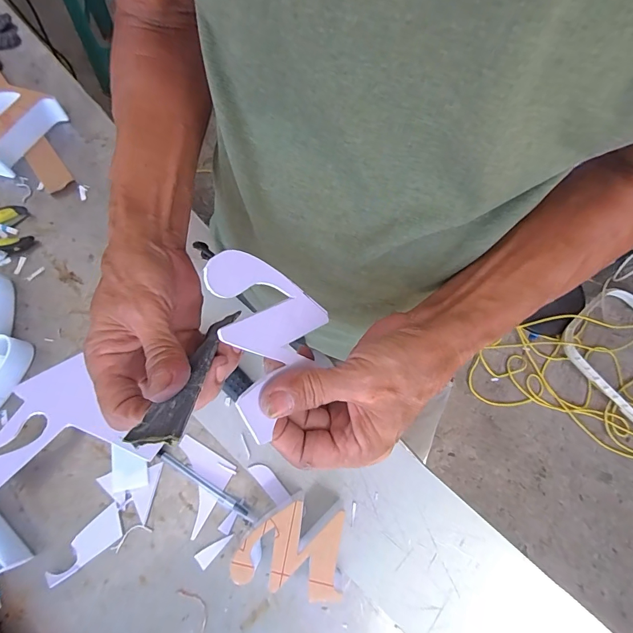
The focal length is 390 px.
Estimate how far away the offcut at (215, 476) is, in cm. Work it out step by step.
Edges: (191, 437), (191, 540)
Real size across the line of sight ≈ 11.5 cm
Apparent size = 540 − 437 = 103 px
Depth = focal length × real size / apparent size = 390 × 11.5 / 103 = 43.5 cm
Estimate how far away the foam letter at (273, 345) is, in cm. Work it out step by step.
Edges: (221, 251), (271, 440)
Real size across the line of sight ≈ 12.1 cm
Apparent size = √((271 − 221)² + (440 − 251)²) = 196 px
Depth = focal length × real size / apparent size = 390 × 12.1 / 196 = 24.1 cm
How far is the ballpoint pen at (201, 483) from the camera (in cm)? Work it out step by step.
Edges: (160, 451), (254, 519)
Real size across the line of sight ≈ 12.9 cm
Apparent size = √((254 − 160)² + (519 − 451)²) = 116 px
Depth = focal length × real size / apparent size = 390 × 12.9 / 116 = 43.4 cm
